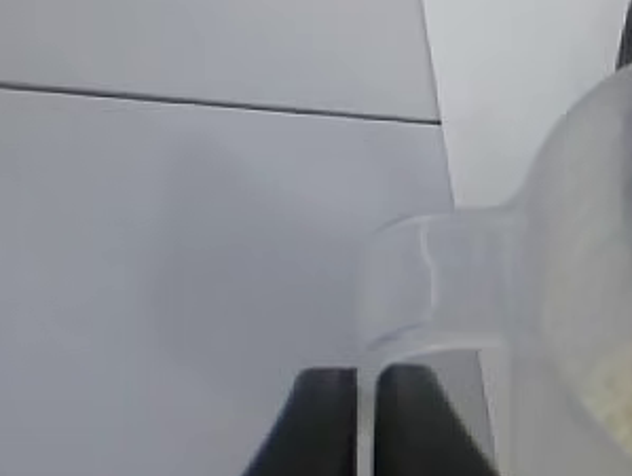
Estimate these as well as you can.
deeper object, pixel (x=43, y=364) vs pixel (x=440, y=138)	pixel (x=440, y=138)
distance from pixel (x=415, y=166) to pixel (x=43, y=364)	215 millimeters
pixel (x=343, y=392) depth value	112 millimeters
